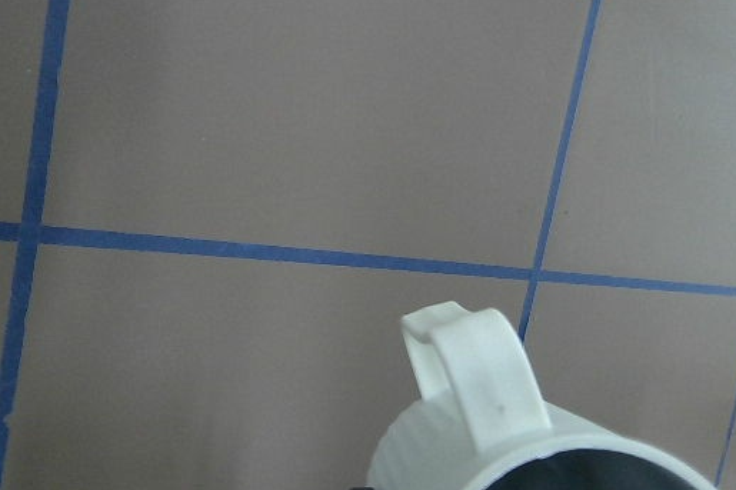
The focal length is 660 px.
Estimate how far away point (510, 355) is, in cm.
15.7
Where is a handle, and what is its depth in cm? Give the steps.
Position in the image: (466, 352)
Opposite edges: (448, 301), (497, 440)
Apparent size = sqrt((497 - 448)^2 + (440 - 301)^2) = 147 px
Real size: about 3.8 cm
Depth = focal length * real size / apparent size = 660 * 3.8 / 147 = 17.1 cm
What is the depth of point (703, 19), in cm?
62.4
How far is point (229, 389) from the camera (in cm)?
42.6
